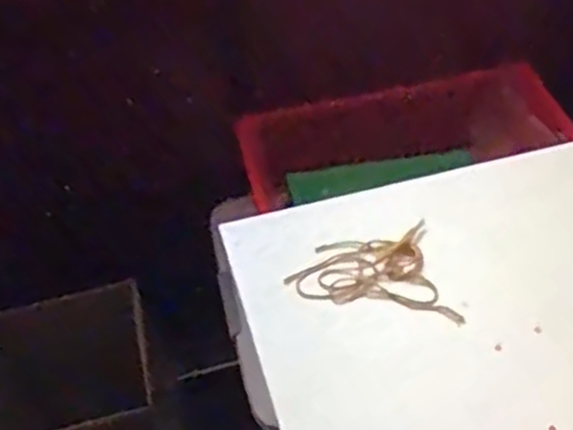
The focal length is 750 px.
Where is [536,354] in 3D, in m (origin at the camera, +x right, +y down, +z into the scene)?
(0.173, 0.096, 0.497)

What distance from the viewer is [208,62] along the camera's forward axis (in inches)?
40.66

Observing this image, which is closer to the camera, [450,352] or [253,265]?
[450,352]

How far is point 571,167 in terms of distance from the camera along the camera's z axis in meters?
0.642

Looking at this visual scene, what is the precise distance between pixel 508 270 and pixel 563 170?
0.445 feet

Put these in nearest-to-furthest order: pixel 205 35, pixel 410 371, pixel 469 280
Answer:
1. pixel 410 371
2. pixel 469 280
3. pixel 205 35

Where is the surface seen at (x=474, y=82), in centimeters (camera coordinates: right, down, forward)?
(28.9, -20.3, 116.6)

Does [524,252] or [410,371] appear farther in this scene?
[524,252]

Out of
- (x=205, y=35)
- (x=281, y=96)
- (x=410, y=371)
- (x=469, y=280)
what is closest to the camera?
(x=410, y=371)

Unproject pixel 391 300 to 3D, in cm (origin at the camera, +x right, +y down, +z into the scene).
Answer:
(7.7, 6.3, 54.8)

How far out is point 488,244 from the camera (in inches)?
22.91

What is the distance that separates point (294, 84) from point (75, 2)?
339 millimetres

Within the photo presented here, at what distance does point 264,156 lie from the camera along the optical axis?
113.9cm

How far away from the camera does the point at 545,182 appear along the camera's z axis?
627 millimetres

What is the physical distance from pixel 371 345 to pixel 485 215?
0.163 metres

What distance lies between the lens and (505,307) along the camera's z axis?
1.742ft

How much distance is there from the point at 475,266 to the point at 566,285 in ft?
0.234

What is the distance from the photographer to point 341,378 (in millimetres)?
499

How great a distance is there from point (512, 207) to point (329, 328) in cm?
19.6

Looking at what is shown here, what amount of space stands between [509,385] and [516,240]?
0.142 meters

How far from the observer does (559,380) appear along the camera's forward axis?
47.6cm

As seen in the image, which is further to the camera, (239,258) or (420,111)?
(420,111)

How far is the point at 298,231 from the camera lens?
0.607 metres
